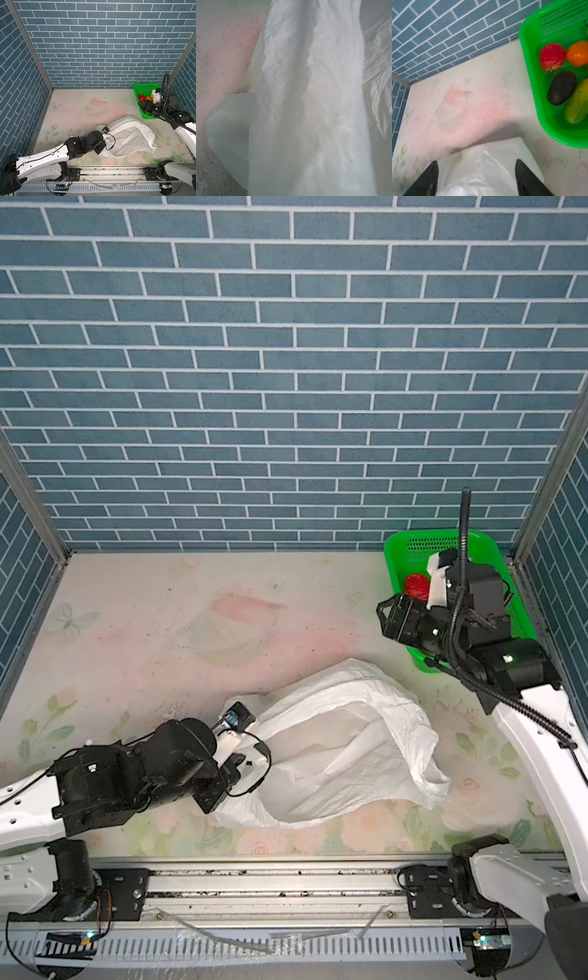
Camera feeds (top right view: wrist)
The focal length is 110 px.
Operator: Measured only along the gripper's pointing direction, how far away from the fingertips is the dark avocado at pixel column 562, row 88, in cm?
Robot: 20.1
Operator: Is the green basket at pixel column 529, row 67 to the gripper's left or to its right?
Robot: right
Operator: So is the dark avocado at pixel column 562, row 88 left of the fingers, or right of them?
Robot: right
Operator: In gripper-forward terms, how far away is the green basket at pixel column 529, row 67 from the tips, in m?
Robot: 0.243
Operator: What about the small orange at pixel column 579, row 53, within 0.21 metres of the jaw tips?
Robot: No.
